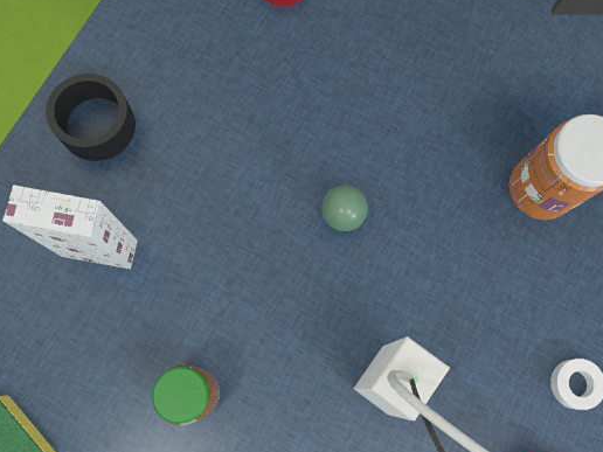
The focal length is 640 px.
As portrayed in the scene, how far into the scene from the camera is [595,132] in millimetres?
688

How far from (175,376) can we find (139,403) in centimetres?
13.1

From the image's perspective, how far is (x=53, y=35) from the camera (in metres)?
1.694

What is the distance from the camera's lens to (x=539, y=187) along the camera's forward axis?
742mm

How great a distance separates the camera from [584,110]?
0.857m

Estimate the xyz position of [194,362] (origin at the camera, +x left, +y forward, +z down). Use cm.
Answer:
(12.7, 75.6, 16.3)

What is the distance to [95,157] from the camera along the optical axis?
31.50 inches

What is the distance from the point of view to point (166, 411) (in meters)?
0.632

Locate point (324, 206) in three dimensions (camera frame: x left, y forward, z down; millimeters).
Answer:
(-28, 769, -24)

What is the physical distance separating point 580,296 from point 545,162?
7.75 inches

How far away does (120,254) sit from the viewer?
0.727 meters

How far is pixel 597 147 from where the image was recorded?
68.4 centimetres

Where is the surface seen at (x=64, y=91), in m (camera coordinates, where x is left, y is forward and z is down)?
(0.287, 0.787, -0.163)

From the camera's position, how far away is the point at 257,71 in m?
0.852
